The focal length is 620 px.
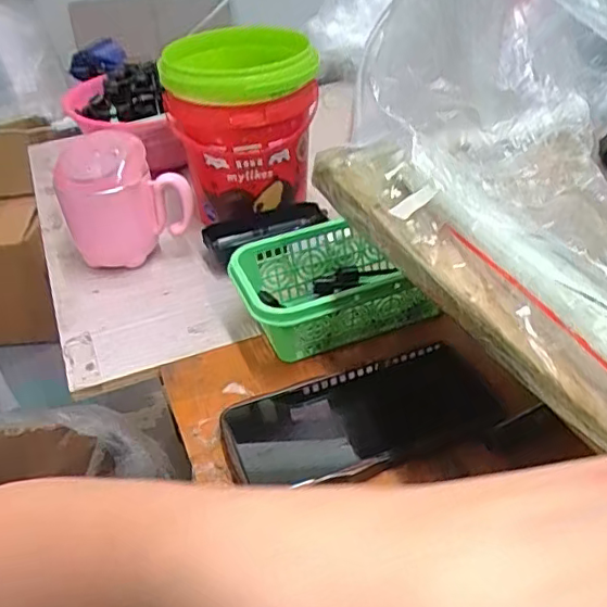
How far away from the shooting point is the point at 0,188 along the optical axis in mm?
1447

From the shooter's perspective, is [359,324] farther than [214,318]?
No

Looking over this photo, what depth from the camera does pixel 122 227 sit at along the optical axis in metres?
0.523

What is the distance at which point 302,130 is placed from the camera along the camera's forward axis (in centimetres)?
53.8

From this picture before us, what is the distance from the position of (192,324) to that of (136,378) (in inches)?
2.61

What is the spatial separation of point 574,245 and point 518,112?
113 mm

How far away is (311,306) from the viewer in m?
0.398

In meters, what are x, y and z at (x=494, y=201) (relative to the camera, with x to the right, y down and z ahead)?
(0.091, -0.049, 0.301)

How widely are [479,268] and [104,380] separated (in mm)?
285

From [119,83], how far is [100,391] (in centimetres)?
39.8

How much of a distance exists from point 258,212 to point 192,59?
0.514ft

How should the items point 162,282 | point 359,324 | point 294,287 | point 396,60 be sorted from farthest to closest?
point 162,282 > point 294,287 > point 359,324 > point 396,60

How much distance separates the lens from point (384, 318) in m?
0.445

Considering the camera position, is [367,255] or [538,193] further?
[367,255]

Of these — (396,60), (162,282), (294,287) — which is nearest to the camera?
(396,60)

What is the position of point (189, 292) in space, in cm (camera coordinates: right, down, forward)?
(-9.6, -0.9, 51.7)

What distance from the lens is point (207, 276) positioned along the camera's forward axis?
0.531m

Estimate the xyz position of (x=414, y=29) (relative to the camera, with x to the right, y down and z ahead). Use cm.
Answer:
(5.2, -12.8, 29.5)

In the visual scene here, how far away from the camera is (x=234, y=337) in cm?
47.6

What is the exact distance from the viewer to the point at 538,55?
0.374 metres

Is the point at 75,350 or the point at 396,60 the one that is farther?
the point at 75,350

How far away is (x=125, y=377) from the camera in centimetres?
44.3

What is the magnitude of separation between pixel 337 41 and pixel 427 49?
0.593 m
